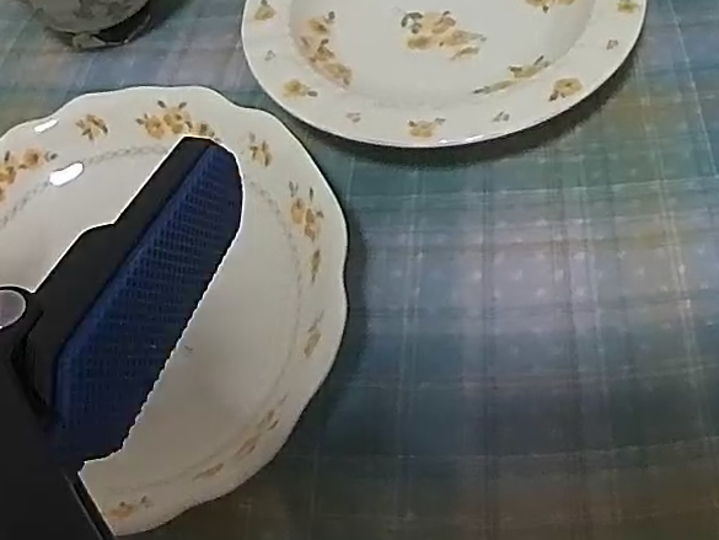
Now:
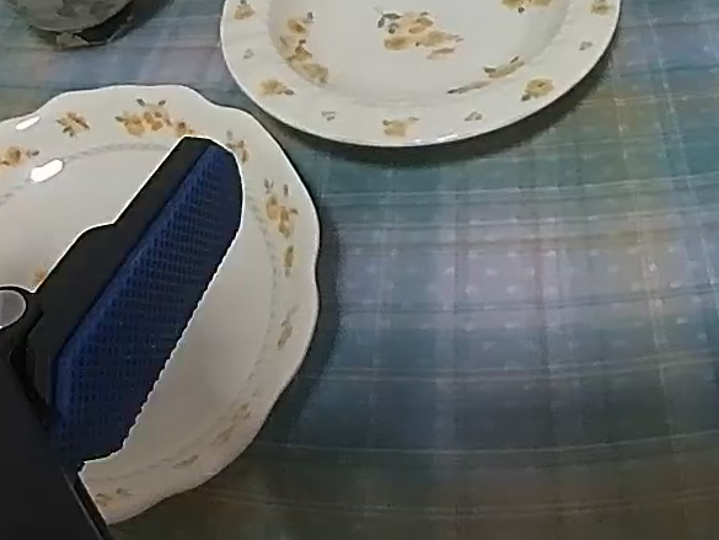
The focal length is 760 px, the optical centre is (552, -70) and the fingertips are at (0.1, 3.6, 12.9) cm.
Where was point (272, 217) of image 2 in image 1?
[297, 220]
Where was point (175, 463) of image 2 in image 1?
[198, 472]
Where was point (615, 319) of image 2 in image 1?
[643, 321]
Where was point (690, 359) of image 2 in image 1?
out of view
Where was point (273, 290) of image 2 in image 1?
[298, 295]
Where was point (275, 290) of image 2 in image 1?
[301, 296]
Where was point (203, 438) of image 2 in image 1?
[227, 447]
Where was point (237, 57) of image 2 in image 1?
[259, 58]
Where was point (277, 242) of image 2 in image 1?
[302, 247]
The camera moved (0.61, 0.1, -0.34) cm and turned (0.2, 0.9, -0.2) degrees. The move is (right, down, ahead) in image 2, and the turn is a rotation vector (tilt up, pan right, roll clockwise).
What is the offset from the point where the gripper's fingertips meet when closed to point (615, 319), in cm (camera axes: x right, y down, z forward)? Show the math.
In image 1: (643, 321)
Lens distortion: too large to triangulate
Depth by eye ≈ 26.8 cm
Right of the camera ≈ 2.4 cm
Down from the camera ≈ 15.2 cm
From the fingertips = (right, down, depth) - fingertips = (2.4, 15.2, 26.8) - (0.1, 3.6, 12.9) = (2.3, 11.6, 13.9) cm
Between the fingers? no
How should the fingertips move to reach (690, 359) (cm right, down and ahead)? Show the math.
In image 1: out of view, so can't triangulate
Depth by eye ≈ 25.1 cm
Right of the camera ≈ 5.2 cm
Down from the camera ≈ 16.2 cm
From the fingertips = (right, down, depth) - fingertips = (5.2, 16.2, 25.1) - (0.1, 3.6, 12.9) = (5.1, 12.6, 12.2) cm
Between the fingers? no
